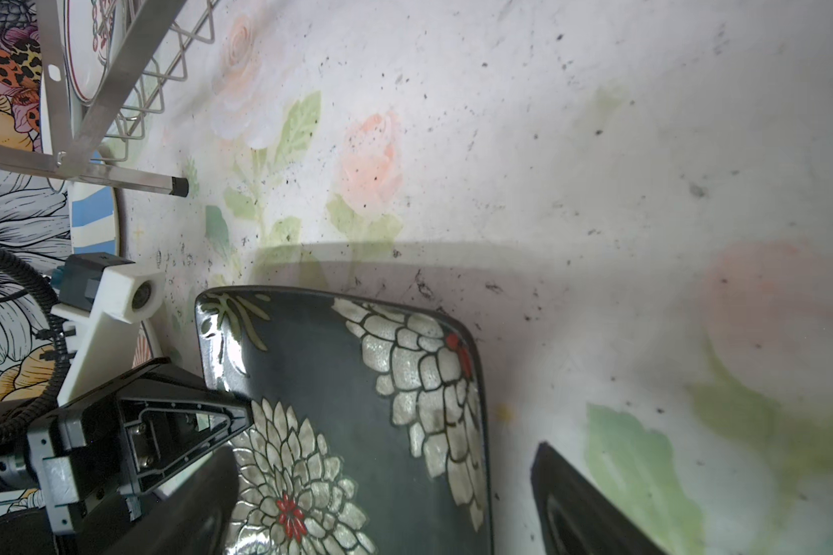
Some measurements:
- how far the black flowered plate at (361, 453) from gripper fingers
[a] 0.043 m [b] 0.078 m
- b
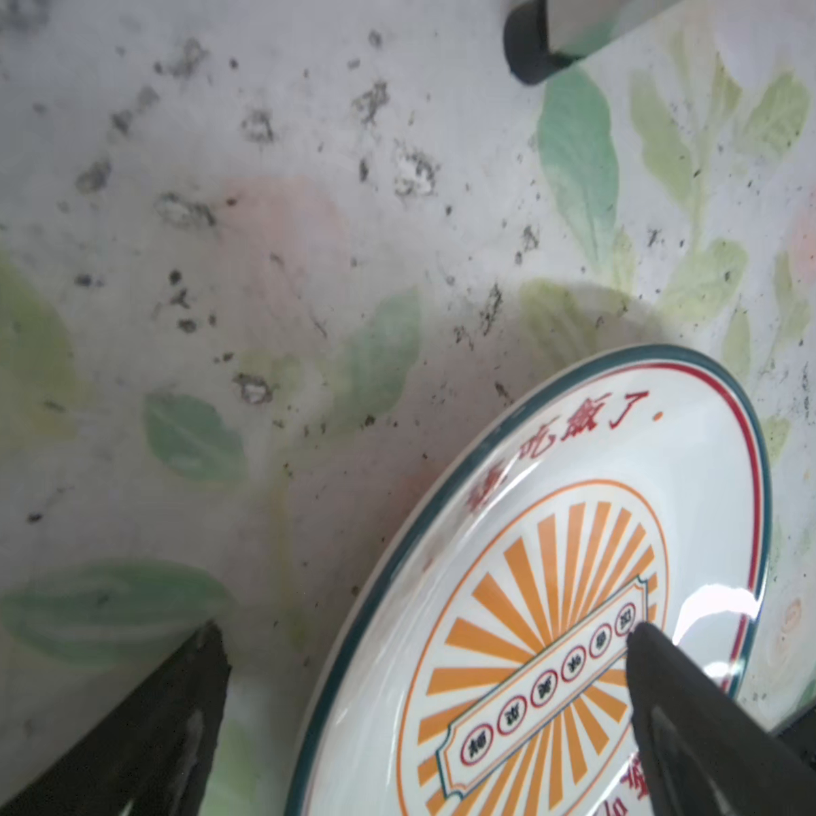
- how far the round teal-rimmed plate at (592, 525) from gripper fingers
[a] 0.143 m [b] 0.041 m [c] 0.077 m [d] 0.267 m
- c
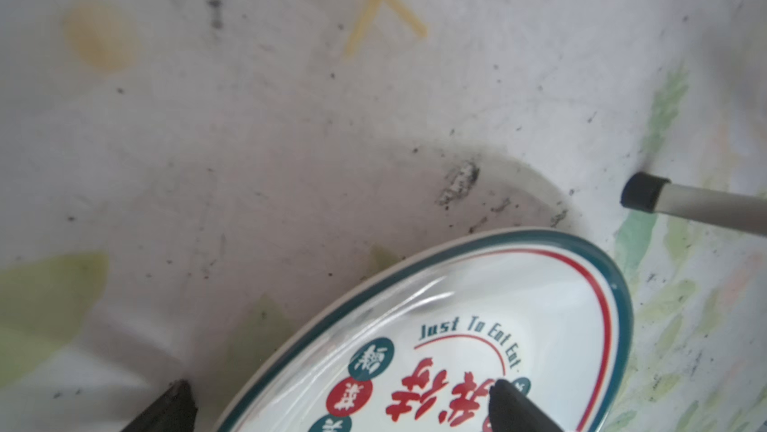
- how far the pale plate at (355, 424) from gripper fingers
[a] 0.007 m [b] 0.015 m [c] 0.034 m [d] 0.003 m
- c
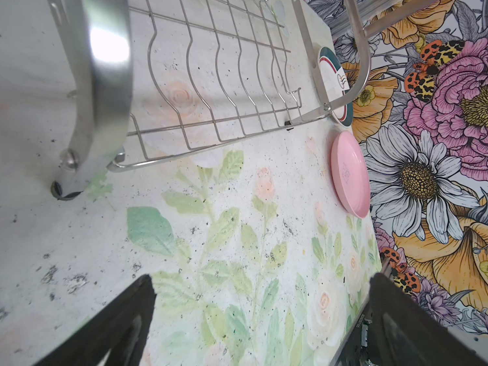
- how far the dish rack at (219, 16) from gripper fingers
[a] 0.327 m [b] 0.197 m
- a
